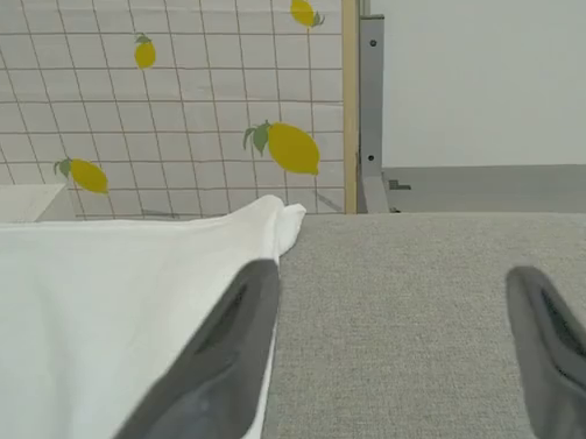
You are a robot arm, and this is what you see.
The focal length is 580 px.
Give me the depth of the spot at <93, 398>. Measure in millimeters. 288 millimeters.
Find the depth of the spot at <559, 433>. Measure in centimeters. 7.7 centimeters.
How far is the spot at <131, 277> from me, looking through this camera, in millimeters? 379 millimeters.
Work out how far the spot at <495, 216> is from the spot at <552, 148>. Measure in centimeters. 71.8 centimeters.
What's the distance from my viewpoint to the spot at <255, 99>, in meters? 0.895 meters.
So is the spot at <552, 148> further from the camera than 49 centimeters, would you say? Yes.
